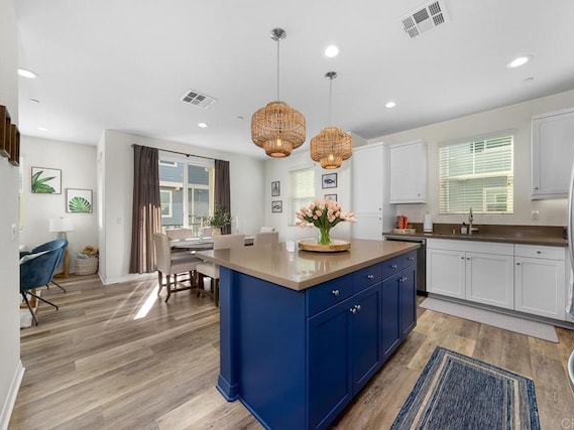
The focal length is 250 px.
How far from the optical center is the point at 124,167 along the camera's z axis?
4648 millimetres

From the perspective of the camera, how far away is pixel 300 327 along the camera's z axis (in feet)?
4.18

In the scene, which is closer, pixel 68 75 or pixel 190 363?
pixel 190 363

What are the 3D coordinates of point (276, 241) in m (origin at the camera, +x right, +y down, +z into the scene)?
(-0.17, 0.45, 4.22)

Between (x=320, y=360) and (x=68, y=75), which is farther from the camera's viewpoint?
(x=68, y=75)

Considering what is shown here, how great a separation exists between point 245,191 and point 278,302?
212 inches

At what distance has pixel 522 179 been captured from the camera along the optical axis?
11.0ft

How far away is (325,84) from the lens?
292 centimetres

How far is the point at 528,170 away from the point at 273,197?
16.2 feet

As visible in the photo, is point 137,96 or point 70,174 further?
point 70,174

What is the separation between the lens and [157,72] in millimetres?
2667

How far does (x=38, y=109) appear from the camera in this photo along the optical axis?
3573 mm

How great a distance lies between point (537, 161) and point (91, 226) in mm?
7755

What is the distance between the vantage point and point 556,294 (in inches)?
106

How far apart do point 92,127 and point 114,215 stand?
1.56 metres

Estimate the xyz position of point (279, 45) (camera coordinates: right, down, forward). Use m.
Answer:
(-0.06, -1.52, 2.23)

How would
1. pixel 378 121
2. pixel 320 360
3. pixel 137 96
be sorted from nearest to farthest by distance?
1. pixel 320 360
2. pixel 137 96
3. pixel 378 121

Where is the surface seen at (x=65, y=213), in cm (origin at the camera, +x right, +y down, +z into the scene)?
(-460, -2, 516)

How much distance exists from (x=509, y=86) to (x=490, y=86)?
227 mm

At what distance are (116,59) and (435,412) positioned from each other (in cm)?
394

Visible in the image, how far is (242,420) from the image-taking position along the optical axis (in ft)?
5.07

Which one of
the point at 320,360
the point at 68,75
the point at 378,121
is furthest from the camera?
the point at 378,121

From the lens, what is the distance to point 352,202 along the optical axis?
4.58 m
